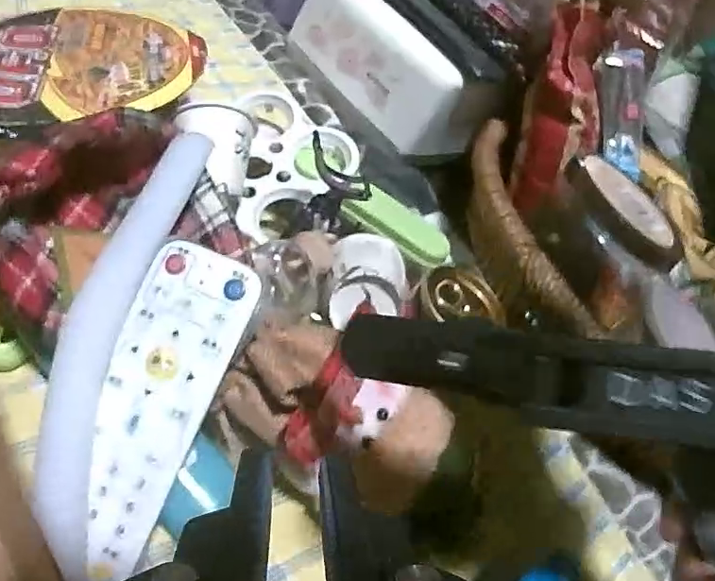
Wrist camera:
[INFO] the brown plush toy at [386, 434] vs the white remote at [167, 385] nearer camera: the white remote
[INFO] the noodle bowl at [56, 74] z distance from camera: 0.259 metres
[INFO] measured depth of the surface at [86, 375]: 0.180 metres
